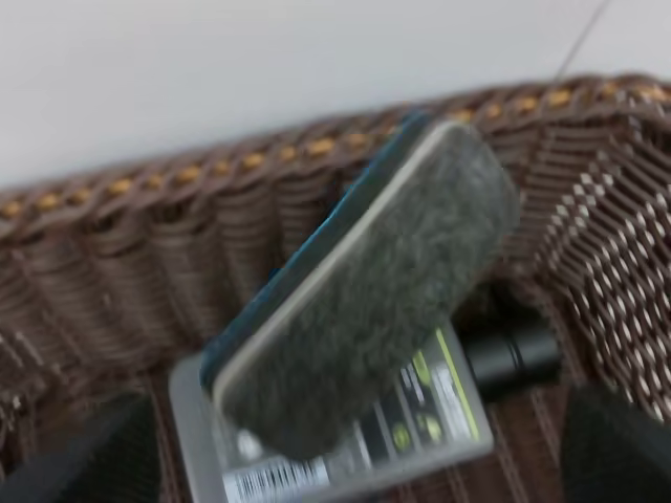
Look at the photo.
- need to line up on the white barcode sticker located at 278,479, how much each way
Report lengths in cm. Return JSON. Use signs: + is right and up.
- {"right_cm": -2.5, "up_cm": -8.0}
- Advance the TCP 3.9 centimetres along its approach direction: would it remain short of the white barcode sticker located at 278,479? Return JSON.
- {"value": true}
